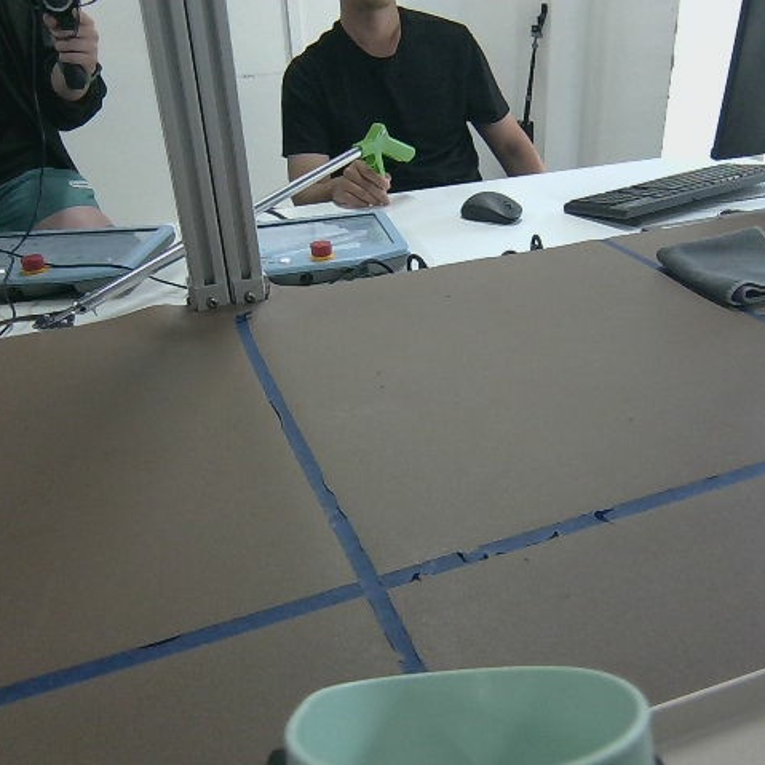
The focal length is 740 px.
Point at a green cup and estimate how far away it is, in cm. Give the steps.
Position in the image: (510, 716)
Edge pixels: (293, 716), (649, 716)
Size in pixels = 649 - 293 = 356 px
Real size ≈ 8.0 cm
Distance = focal length · real size / size in pixels = 740 · 8.0 / 356 = 16.6 cm
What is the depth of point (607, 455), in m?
0.442
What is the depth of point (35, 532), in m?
0.394
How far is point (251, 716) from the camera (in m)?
0.290
